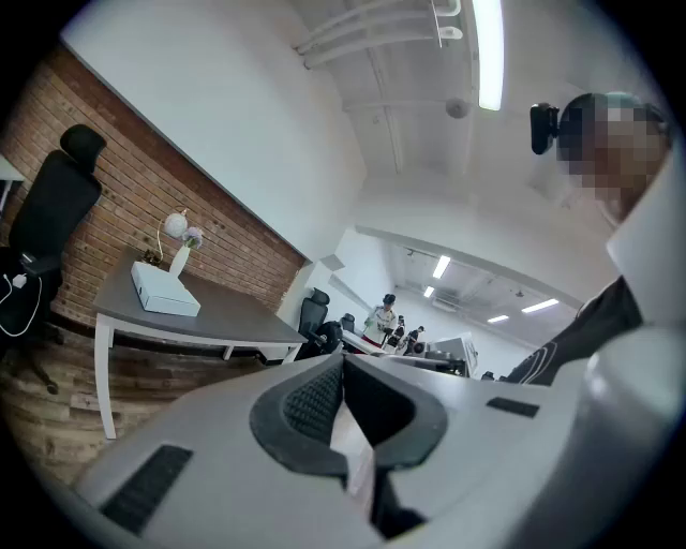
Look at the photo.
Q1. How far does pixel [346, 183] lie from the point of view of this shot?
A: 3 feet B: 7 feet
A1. B

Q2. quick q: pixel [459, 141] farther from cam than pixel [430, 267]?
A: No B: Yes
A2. A

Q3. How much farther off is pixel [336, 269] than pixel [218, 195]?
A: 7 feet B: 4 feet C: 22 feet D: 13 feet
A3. B

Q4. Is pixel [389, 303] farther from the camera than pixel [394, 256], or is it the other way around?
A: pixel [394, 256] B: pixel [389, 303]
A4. A

